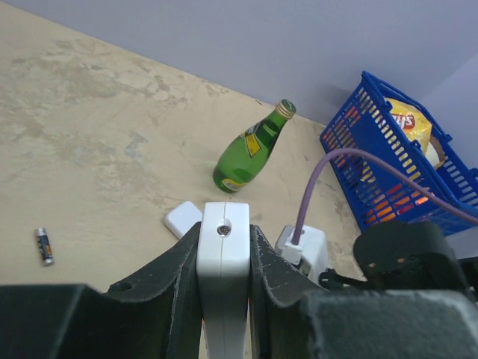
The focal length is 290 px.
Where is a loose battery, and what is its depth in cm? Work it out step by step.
Location: (45, 245)
Endpoints: (39, 228), (50, 265)
Apparent span = sqrt((50 - 39)**2 + (265 - 228)**2) = 39 px
Real span ~ 4.3 cm
Distance = focal length * real span / apparent span = 290 * 4.3 / 39 = 32.0 cm
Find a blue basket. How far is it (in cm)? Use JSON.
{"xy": [377, 142], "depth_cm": 65.1}
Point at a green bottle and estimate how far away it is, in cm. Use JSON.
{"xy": [250, 149], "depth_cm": 44.4}
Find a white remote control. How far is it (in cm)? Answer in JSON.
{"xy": [222, 277], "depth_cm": 10.3}
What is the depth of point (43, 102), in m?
0.423
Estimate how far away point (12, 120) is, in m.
0.382
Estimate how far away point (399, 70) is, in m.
0.793
